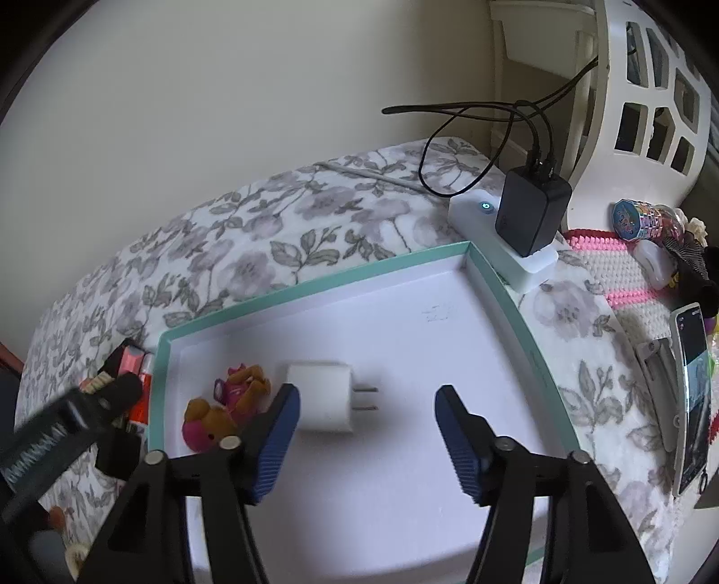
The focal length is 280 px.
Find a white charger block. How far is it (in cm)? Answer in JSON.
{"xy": [323, 386], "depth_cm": 16.6}
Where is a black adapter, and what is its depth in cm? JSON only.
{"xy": [533, 205], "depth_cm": 15.8}
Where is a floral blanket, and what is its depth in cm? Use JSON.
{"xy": [310, 222], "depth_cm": 30.0}
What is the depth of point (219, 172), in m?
0.368
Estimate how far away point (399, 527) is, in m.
0.135
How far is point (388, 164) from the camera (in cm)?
35.1
